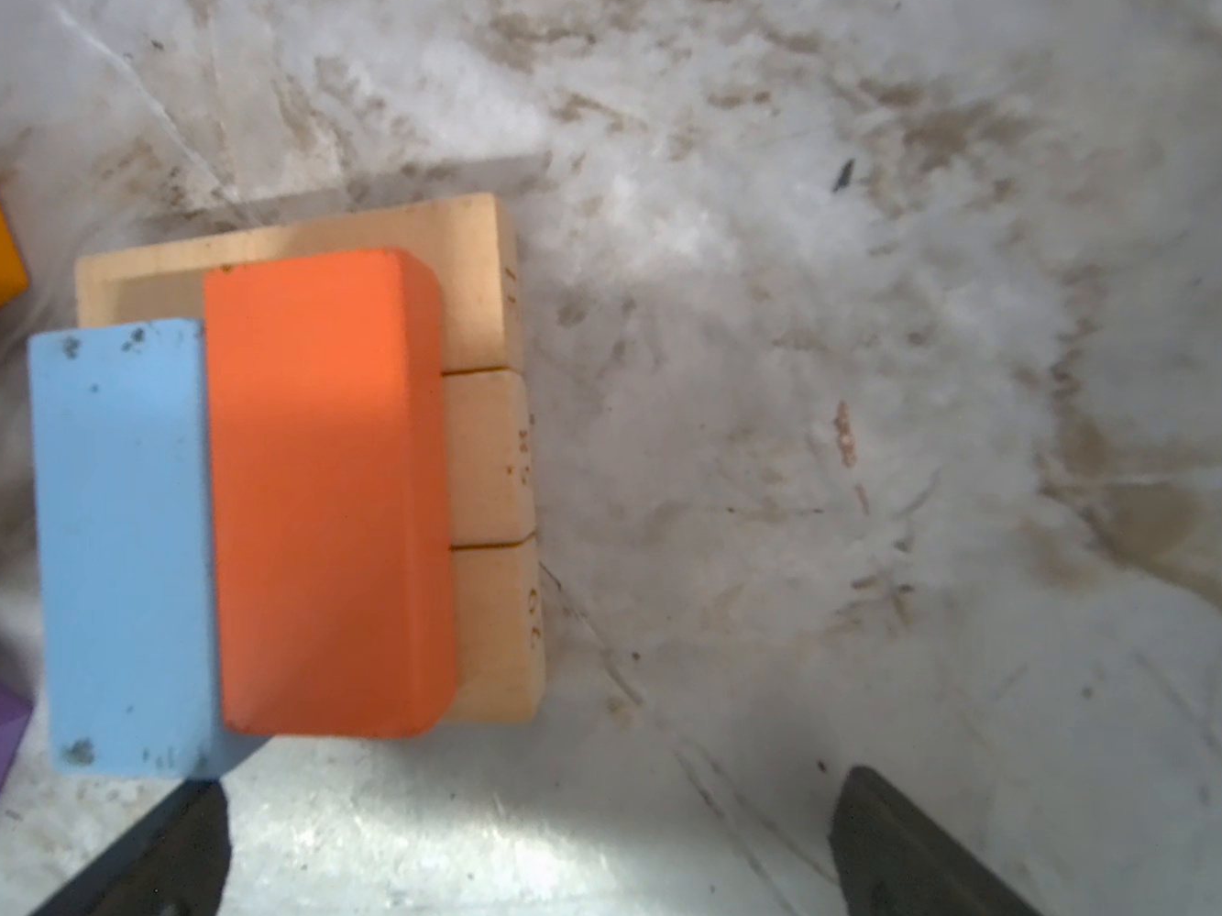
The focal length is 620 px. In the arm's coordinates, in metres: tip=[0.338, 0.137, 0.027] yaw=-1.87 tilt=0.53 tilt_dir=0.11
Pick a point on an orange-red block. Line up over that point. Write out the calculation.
Orange-red block: at (323, 331)
Spot straight below the gripper: (542, 764)
Error right in the picture ≈ -0.022 m
Error up in the picture ≈ 0.064 m
Picture right, in the arm's axes = (cos(yaw), sin(yaw)) = (cos(-1.87), sin(-1.87)) = (-0.295, -0.956)
Picture up, in the arm's axes = (-sin(yaw), cos(yaw)) = (0.956, -0.295)
Move = error right · picture right + error up · picture up = -0.022 · (-0.295, -0.956) + 0.064 · (0.956, -0.295) = (0.068, 0.002) m
New position = tip + move = (0.338, 0.137) + (0.068, 0.002) = (0.406, 0.139) m
Length of the move = √(0.068² + 0.002²) = 0.068 m
Already lined up (within 0.02 m)? 0.068 ≥ 0.02, so no
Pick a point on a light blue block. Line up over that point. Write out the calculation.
Light blue block: at (121, 442)
Spot straight below the gripper: (542, 764)
Error right in the picture ≈ -0.054 m
Error up in the picture ≈ 0.052 m
Picture right, in the arm's axes = (cos(yaw), sin(yaw)) = (cos(-1.87), sin(-1.87)) = (-0.295, -0.956)
Picture up, in the arm's axes = (-sin(yaw), cos(yaw)) = (0.956, -0.295)
Move = error right · picture right + error up · picture up = -0.054 · (-0.295, -0.956) + 0.052 · (0.956, -0.295) = (0.066, 0.036) m
New position = tip + move = (0.338, 0.137) + (0.066, 0.036) = (0.404, 0.173) m
Length of the move = √(0.066² + 0.036²) = 0.075 m
Already lined up (within 0.02 m)? 0.075 ≥ 0.02, so no
